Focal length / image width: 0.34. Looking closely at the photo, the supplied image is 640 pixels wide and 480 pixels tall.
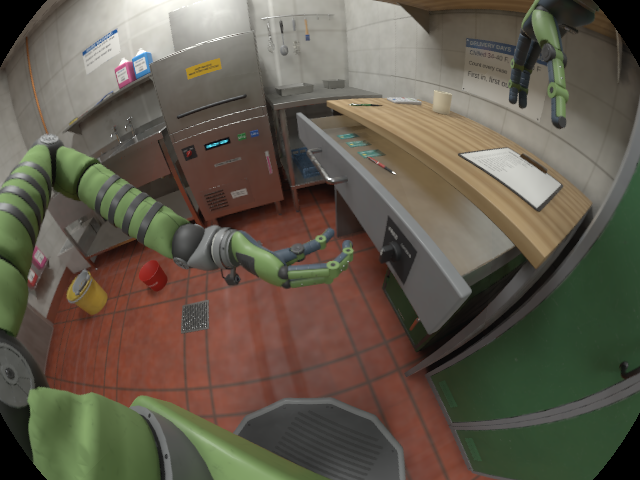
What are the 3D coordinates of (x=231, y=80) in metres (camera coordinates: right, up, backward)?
(-0.490, 0.883, -0.920)

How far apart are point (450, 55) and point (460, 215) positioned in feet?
2.767

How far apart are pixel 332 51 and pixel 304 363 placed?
2.277 metres

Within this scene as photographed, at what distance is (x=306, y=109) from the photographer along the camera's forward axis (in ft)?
5.726

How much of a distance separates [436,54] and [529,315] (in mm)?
1142

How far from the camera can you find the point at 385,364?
88.9cm

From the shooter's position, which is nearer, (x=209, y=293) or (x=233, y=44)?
(x=233, y=44)

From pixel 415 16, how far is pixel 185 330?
2071mm

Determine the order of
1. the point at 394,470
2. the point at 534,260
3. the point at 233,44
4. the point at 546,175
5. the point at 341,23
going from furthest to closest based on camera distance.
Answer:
the point at 341,23, the point at 233,44, the point at 394,470, the point at 546,175, the point at 534,260

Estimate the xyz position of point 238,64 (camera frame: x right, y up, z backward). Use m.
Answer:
(-0.444, 0.956, -0.867)

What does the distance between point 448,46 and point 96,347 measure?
2.831m

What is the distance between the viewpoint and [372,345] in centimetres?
96.5

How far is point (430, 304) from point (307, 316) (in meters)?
0.908

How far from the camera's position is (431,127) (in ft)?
1.807

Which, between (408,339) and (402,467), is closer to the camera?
(402,467)

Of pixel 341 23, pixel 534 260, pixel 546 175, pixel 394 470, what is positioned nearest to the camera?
pixel 534 260

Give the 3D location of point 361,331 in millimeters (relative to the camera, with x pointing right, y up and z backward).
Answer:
(209, -460, -1024)

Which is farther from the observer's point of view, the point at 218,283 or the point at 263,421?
the point at 218,283

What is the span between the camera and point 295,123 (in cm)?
181.3

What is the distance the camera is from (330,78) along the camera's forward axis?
1.586 m

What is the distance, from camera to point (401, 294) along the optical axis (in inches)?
37.85

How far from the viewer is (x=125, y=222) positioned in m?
0.253

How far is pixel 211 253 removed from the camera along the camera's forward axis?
0.989 feet
